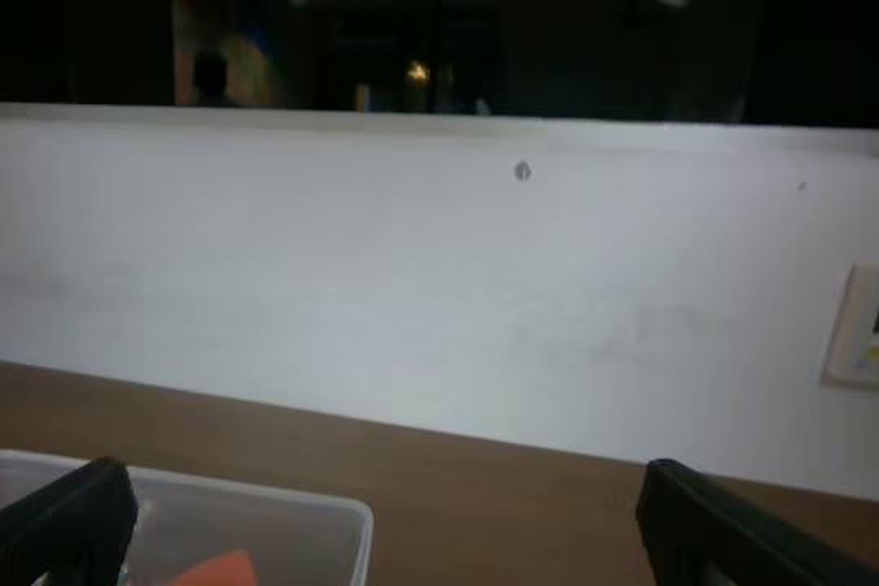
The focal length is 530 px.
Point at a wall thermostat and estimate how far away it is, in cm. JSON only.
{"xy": [870, 355], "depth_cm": 52.4}
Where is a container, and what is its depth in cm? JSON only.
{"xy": [301, 531], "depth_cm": 38.0}
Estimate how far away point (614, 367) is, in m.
0.597
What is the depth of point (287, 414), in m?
0.695
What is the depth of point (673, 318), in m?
0.570
